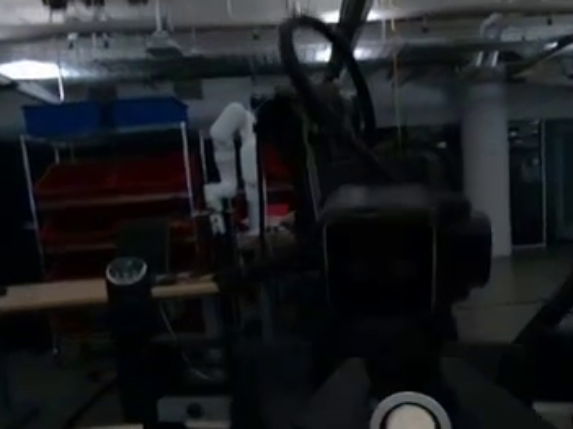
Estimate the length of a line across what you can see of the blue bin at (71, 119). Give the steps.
Physical span ≈ 52.3 cm
Edge pixels: (25, 122), (104, 116)
Span in the image = √((104 - 25)² + (122 - 116)²) = 79 px
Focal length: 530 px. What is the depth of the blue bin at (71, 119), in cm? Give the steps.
Distance = focal length × physical span / span in the image = 530 × 52.3 / 79 = 350.9 cm
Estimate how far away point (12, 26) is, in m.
4.024
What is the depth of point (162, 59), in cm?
451.0
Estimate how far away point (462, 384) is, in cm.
9.1
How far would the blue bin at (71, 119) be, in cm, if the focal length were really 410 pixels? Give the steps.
Distance = focal length × physical span / span in the image = 410 × 52.3 / 79 = 271.4 cm
